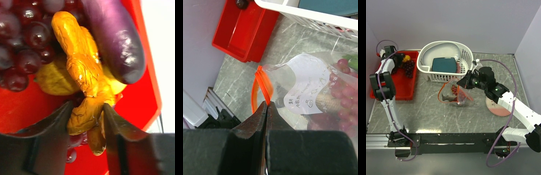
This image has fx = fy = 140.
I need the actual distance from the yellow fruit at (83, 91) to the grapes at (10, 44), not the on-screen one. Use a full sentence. A string stretched from the yellow fruit at (83, 91) to the grapes at (10, 44) would measure 6.8 cm.
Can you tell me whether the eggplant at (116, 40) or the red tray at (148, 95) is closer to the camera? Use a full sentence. From the camera's viewpoint, the closer of the eggplant at (116, 40) and the red tray at (148, 95) is the eggplant.
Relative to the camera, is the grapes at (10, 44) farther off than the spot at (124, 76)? No
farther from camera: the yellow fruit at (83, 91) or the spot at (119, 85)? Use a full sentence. Of the pair the yellow fruit at (83, 91) and the spot at (119, 85), the one farther out is the spot at (119, 85).
